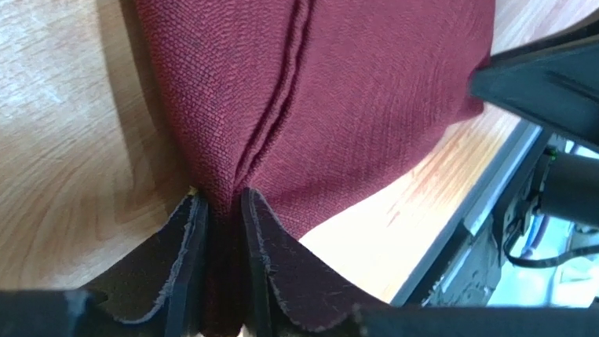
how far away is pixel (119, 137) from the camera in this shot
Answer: It's about 0.128 metres away.
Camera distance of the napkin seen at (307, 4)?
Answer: 0.172 metres, roughly.
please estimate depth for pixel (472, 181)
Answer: 0.397 metres from the camera.
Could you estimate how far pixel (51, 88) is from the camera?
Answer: I'd estimate 0.109 metres.
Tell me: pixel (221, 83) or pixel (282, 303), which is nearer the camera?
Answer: Pixel (282, 303) is nearer the lens.
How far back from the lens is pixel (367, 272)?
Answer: 0.281 metres.
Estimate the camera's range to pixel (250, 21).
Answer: Pixel (250, 21) sits about 0.151 metres away.
